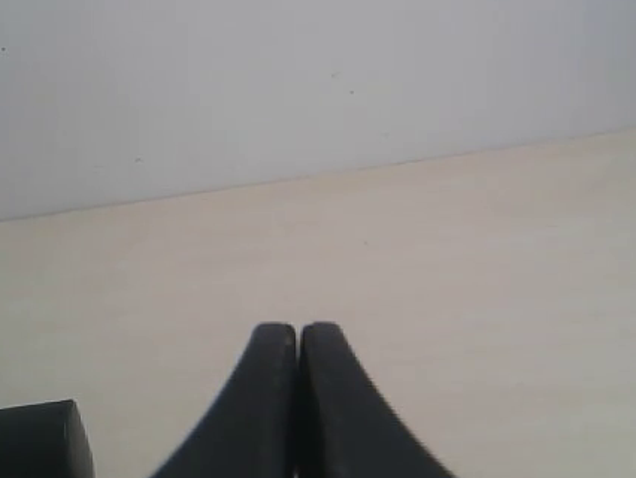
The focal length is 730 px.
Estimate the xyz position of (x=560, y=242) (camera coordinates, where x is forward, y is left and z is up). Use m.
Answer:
(0.553, -0.179, -0.002)

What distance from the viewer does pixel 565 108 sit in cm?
69.5

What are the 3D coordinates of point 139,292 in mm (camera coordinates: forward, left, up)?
(560, 135, -40)

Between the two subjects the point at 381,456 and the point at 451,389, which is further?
the point at 451,389

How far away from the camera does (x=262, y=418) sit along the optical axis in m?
0.088

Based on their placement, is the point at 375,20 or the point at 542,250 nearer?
the point at 542,250

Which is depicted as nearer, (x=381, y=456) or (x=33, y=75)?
(x=381, y=456)

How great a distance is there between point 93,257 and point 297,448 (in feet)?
1.775

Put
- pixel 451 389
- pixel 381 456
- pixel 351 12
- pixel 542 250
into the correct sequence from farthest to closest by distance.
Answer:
pixel 351 12 > pixel 542 250 > pixel 451 389 > pixel 381 456

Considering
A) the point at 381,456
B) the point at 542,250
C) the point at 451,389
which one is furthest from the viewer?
the point at 542,250

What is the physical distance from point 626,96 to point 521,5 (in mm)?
144

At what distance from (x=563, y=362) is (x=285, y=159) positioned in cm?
33.9

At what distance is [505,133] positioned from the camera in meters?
0.703

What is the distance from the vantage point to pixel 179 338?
50.4 centimetres

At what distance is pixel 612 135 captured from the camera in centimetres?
70.9

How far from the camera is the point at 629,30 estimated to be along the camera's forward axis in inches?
25.94

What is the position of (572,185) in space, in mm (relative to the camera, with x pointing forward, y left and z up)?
(631, -215, 46)

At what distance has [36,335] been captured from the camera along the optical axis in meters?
0.526

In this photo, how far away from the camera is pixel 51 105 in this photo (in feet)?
2.107

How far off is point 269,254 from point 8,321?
0.655 ft

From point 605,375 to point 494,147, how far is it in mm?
327

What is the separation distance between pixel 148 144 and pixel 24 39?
139mm

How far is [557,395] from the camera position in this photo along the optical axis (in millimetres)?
419
